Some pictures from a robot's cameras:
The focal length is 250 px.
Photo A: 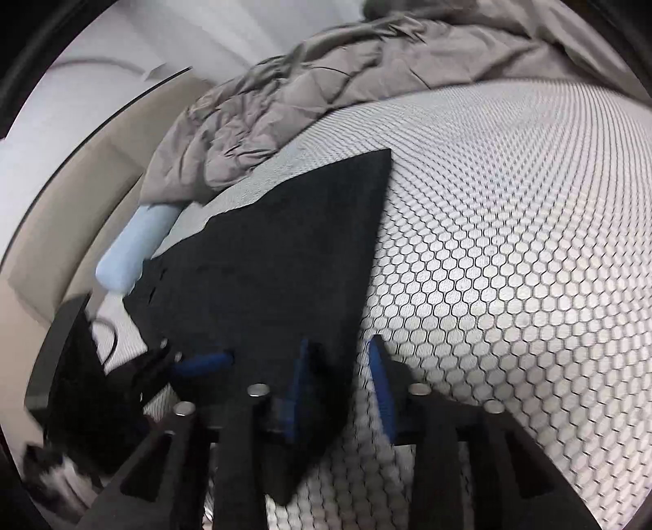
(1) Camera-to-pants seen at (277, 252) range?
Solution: 24.3 centimetres
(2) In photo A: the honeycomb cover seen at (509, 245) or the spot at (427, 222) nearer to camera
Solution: the honeycomb cover seen at (509, 245)
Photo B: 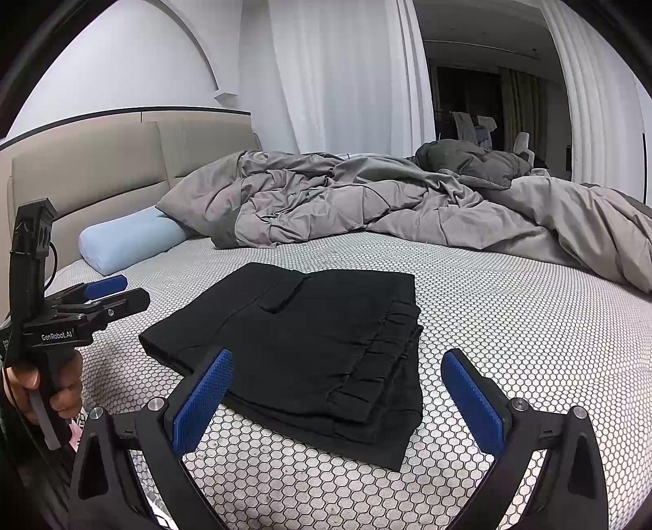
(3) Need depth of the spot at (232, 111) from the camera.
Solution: 126.2 centimetres
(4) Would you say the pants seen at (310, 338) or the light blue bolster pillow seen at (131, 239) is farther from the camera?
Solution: the light blue bolster pillow
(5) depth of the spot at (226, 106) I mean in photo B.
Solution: 129.6 centimetres
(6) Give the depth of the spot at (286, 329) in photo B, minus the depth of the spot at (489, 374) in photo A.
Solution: 15.2 centimetres
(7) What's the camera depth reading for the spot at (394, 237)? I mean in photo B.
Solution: 67.0 centimetres
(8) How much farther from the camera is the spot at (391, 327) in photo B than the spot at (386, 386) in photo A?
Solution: 16.6 centimetres
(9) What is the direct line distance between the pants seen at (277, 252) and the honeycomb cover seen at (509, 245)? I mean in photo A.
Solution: 20.4 centimetres
